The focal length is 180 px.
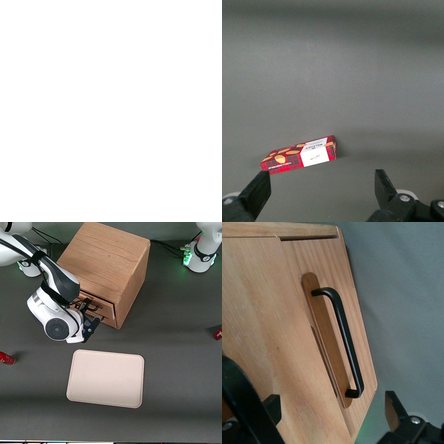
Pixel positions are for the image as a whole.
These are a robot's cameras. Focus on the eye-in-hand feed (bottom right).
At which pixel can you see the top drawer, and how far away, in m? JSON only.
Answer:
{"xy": [247, 314], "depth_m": 0.141}

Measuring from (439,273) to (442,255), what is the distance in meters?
0.025

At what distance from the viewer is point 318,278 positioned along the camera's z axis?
0.232 metres

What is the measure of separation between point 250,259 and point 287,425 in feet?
0.490

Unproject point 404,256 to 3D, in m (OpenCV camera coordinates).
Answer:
(0.112, -0.119, 0.270)

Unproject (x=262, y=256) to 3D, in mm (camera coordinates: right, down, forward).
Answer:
(-61, -66, 157)

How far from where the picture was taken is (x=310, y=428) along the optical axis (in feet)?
0.642

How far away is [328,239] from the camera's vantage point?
25.8 cm

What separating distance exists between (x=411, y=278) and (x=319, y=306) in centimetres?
16.2

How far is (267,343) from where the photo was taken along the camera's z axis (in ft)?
0.509

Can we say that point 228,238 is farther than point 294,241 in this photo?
No

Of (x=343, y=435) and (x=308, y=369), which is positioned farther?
(x=343, y=435)

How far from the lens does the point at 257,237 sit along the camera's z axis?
154 mm

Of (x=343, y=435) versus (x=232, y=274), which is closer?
(x=232, y=274)

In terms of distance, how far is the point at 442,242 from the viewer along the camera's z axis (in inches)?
9.37

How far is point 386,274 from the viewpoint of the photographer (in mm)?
296

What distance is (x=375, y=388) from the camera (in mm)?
406

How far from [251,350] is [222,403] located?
0.041 meters
